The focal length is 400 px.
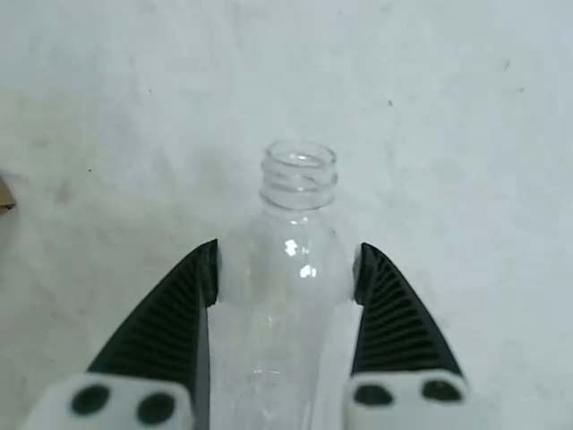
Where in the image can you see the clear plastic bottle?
(300, 179)

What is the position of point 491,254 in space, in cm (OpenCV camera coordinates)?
(8.4, 1.7, 17.3)

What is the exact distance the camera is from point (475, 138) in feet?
0.559

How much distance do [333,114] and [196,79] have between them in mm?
62

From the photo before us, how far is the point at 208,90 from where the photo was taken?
17.9cm

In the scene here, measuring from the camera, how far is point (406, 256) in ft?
0.575

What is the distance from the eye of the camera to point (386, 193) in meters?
0.175

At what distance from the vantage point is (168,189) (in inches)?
7.20

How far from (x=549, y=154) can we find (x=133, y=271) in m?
0.188

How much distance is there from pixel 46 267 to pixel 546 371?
22.9 cm

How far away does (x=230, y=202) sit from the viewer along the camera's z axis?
18.0 cm

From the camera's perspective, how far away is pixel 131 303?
18.8 centimetres

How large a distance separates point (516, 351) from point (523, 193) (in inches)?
2.68

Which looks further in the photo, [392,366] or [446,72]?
[446,72]

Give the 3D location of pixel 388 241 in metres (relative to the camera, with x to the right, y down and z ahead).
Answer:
(0.041, 0.011, 0.176)

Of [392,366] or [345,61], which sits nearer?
[392,366]

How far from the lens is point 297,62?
0.174 m
